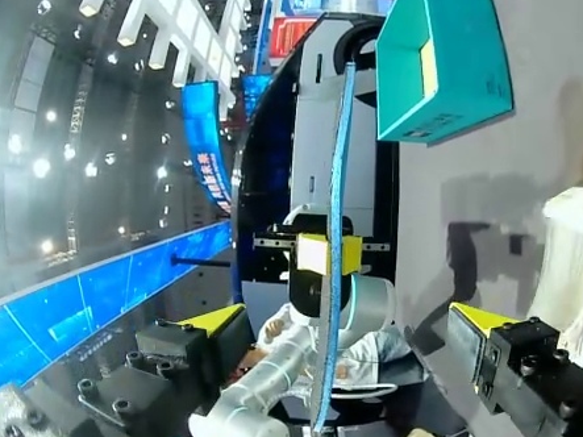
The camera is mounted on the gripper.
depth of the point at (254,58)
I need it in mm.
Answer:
approx. 6381 mm
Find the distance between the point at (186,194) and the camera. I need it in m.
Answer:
approx. 6.935 m
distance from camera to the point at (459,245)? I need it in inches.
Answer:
approx. 19.5 in
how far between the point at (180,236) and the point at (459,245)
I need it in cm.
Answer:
approx. 710.6 cm
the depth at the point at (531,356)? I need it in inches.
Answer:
approx. 2.0 in
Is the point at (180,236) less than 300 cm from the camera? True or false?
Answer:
false
